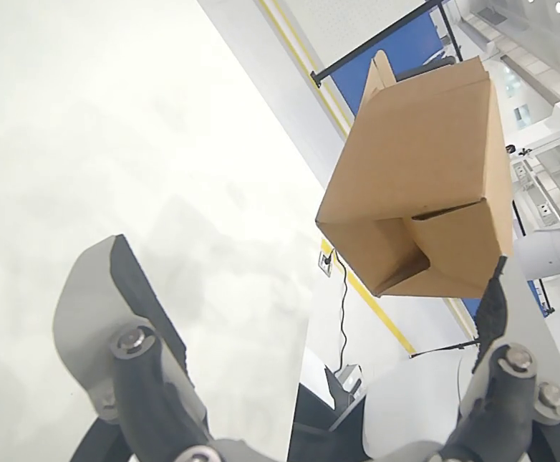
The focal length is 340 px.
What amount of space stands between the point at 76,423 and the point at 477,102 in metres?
0.333

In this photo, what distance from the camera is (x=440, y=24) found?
2807 mm

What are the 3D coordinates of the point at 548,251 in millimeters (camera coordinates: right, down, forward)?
(449, 33, 513)

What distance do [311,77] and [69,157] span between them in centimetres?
303.3

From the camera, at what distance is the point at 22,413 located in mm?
236

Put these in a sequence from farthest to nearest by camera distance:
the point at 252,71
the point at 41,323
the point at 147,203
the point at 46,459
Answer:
the point at 252,71 → the point at 147,203 → the point at 41,323 → the point at 46,459

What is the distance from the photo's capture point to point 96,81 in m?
0.402

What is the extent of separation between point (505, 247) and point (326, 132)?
2.866 meters

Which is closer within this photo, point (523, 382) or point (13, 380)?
point (523, 382)

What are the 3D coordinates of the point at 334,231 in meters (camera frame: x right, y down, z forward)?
(0.027, 0.000, 0.170)

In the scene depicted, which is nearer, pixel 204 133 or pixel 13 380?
pixel 13 380

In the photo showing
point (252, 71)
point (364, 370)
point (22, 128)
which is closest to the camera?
point (22, 128)

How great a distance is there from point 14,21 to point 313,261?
1.678 feet

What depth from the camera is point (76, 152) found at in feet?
1.153

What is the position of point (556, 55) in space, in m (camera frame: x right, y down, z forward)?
(4.735, -3.071, 5.259)

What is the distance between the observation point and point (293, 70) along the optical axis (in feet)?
9.219

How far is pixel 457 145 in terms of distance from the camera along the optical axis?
0.461ft

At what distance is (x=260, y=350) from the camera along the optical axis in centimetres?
45.1

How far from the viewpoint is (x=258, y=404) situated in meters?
0.412

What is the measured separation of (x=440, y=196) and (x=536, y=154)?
6570 millimetres

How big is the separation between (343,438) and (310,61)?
2984 millimetres

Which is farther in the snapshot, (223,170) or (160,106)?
(223,170)

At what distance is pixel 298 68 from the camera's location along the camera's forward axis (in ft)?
9.520
